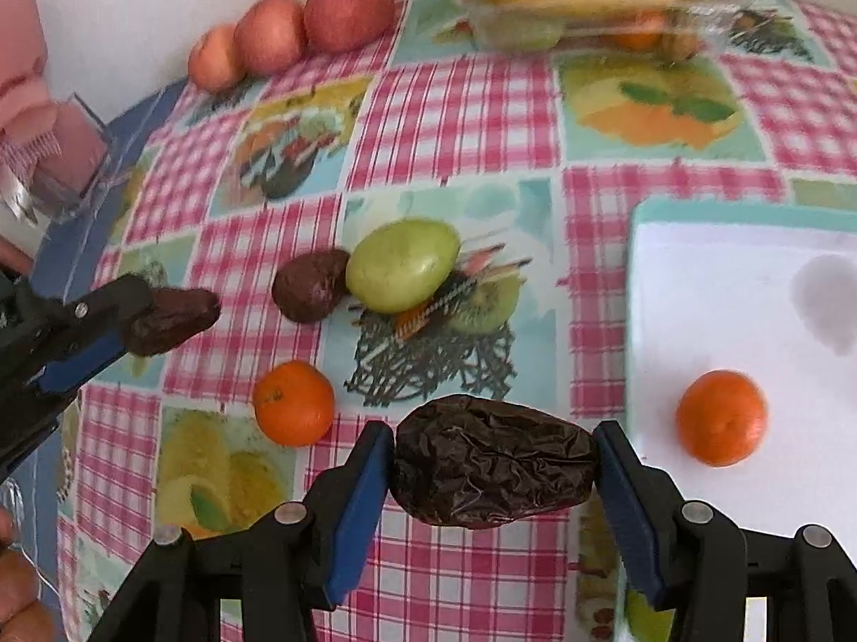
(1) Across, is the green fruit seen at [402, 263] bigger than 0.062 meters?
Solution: nope
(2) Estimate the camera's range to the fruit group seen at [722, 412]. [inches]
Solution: 4.8 inches
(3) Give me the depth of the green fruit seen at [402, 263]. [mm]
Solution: 164 millimeters
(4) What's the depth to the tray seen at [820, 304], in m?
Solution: 0.151 meters
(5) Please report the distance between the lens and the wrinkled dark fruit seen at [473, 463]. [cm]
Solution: 9.2 centimeters
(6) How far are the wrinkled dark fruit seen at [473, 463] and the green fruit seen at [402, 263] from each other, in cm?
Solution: 9.4 centimeters
